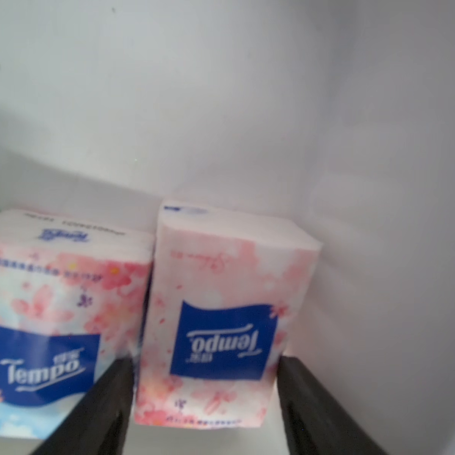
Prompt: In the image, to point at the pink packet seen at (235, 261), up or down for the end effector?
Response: Up

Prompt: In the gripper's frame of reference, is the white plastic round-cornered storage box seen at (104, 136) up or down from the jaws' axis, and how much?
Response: 0.074 metres up

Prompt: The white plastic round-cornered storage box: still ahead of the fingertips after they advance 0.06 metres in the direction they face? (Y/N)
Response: N

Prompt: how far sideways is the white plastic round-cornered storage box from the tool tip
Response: 0.037 metres left

